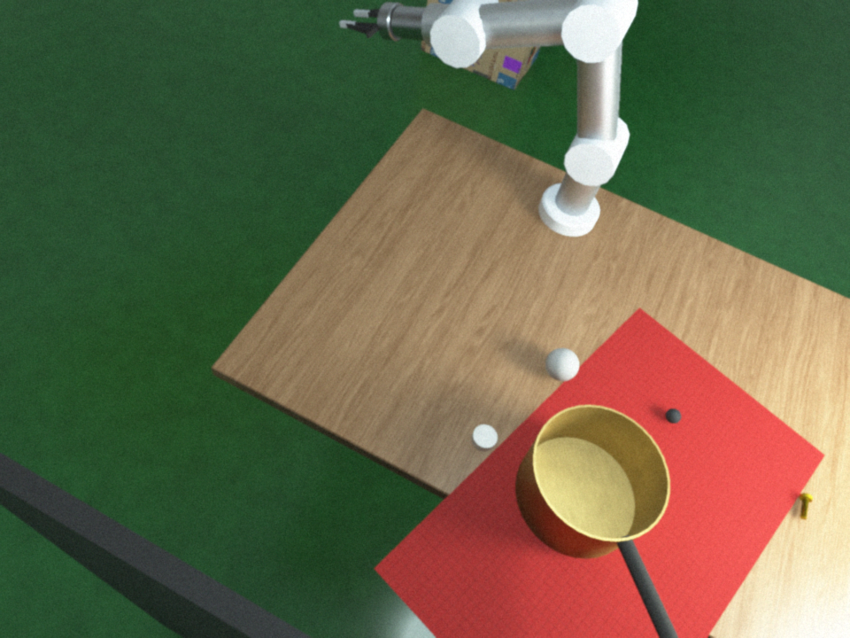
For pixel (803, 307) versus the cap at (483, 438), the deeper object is pixel (803, 307).
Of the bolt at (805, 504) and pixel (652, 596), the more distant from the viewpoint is the bolt at (805, 504).
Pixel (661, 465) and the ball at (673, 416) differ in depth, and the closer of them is pixel (661, 465).
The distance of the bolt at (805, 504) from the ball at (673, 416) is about 24.3 cm.
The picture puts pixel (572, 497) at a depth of 102.0 cm.
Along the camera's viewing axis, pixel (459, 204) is 133.0 cm out.
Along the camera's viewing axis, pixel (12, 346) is 179.2 cm out.
